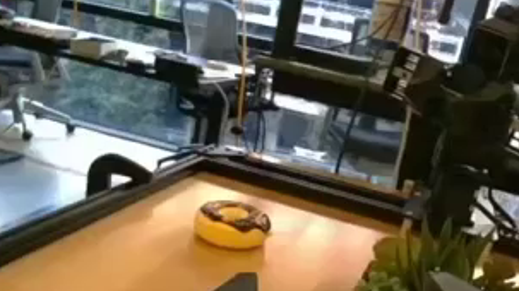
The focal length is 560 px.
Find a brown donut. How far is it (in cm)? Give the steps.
Location: (233, 223)
Edge pixels: (194, 219), (270, 231)
Size in the image = sqrt((270 - 194)**2 + (231 - 219)**2) = 77 px
Actual size ~ 8.3 cm
Depth = focal length * actual size / size in the image = 560 * 8.3 / 77 = 60.4 cm
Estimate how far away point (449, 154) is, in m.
0.56
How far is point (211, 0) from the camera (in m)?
3.29
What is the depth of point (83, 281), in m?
0.47
